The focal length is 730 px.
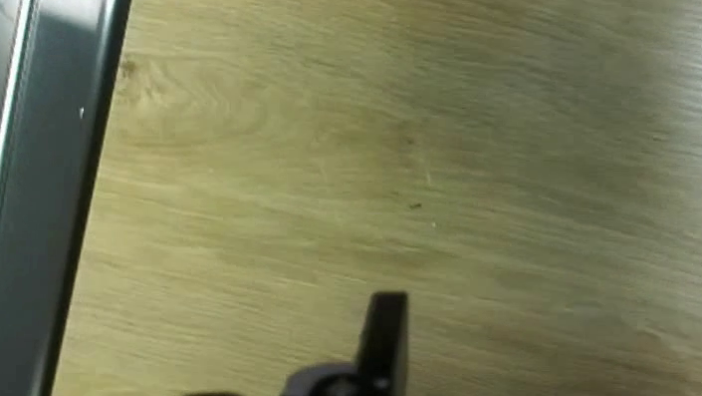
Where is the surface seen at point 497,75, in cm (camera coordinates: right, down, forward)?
(6.6, -5.5, 32.8)

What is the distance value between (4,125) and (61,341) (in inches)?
4.63

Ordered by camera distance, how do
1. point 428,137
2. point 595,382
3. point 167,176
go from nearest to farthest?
1. point 595,382
2. point 428,137
3. point 167,176

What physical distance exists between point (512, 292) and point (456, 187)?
5.5 centimetres

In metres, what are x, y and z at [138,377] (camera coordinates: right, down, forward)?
(-0.106, 0.092, 0.384)

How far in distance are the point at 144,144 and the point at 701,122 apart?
10.43 inches

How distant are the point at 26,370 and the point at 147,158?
0.135 metres

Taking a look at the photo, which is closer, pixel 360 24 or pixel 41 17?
pixel 360 24

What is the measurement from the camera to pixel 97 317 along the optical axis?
1.288ft

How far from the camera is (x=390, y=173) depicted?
34.3 cm

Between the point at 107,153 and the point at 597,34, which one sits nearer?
the point at 597,34

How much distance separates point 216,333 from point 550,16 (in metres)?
0.219

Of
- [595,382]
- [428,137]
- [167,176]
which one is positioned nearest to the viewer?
[595,382]

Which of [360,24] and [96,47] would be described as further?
[96,47]

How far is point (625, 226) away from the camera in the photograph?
1.005ft

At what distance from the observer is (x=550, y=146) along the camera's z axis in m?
0.319

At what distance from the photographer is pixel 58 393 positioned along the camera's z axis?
399 millimetres

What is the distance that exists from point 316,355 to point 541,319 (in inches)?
4.32

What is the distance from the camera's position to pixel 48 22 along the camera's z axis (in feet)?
1.344

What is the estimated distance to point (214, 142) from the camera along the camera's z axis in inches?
14.69

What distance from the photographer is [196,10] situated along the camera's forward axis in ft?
1.241

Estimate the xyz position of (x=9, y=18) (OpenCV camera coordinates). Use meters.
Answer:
(-0.175, -0.092, 0.418)

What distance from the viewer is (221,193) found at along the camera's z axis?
0.371 meters
